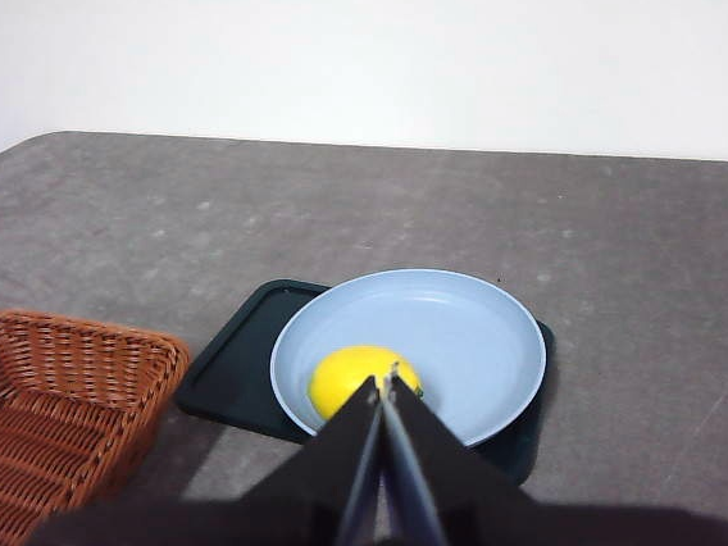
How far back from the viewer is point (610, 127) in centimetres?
70.1

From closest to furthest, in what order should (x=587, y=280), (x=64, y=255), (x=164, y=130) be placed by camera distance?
1. (x=587, y=280)
2. (x=64, y=255)
3. (x=164, y=130)

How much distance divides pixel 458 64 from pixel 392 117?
11.3 cm

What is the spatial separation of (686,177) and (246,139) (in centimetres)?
59.9

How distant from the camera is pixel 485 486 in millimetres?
82

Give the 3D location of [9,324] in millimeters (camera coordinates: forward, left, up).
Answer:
(450, 269, -40)

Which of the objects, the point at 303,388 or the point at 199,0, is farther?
the point at 199,0

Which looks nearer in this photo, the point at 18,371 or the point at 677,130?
the point at 18,371

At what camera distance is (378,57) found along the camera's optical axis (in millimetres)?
745

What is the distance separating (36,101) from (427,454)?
42.47 inches

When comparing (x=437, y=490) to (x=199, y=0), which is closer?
(x=437, y=490)

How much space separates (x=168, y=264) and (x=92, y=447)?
0.242m

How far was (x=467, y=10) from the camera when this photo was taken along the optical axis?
2.233 ft

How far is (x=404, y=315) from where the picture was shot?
1.574 feet

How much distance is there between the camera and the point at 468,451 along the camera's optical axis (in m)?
0.093

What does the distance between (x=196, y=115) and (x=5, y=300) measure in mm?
413

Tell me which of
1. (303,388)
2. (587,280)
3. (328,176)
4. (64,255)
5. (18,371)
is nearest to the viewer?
(303,388)

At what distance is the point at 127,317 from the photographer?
54.4cm

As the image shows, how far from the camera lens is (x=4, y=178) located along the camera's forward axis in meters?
0.848

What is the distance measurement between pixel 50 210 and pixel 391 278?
49.5 centimetres

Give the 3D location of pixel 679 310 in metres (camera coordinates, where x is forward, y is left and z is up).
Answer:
(0.472, -0.261, -0.031)

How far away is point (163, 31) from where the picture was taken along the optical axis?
0.827 metres

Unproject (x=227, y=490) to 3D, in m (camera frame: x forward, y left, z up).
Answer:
(0.378, 0.088, -0.141)
